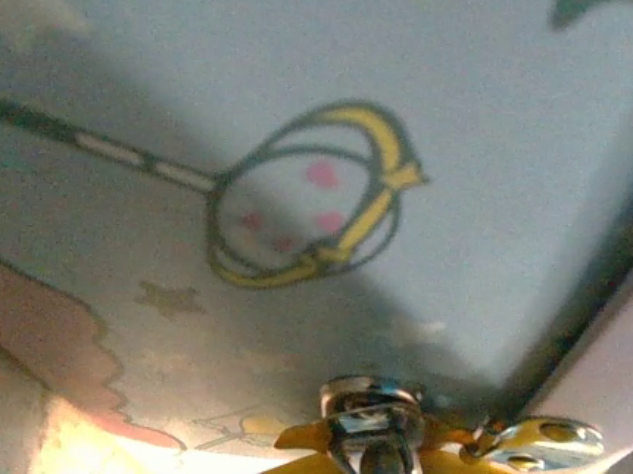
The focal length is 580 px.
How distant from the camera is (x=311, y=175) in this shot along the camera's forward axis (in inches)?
1.82

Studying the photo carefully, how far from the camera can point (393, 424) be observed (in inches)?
2.89

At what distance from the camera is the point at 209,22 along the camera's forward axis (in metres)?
0.037

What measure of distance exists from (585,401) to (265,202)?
2.03 inches

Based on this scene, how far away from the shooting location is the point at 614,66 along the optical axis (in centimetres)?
3.6

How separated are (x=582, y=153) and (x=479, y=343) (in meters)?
0.029

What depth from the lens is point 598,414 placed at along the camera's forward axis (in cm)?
7.3

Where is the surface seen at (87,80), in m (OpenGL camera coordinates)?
(-0.016, 0.011, -0.041)

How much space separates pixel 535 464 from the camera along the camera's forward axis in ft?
0.286

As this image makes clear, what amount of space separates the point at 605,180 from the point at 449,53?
0.056 feet

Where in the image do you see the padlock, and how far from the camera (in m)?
(371, 420), 0.072 m

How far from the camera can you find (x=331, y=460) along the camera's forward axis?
0.261ft

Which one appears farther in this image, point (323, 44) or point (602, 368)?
point (602, 368)

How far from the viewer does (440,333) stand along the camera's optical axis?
0.063m

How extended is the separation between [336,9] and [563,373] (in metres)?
0.053

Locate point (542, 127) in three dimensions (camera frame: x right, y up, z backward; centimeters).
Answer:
(1.6, 0.8, -4.0)

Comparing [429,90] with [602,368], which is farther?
[602,368]
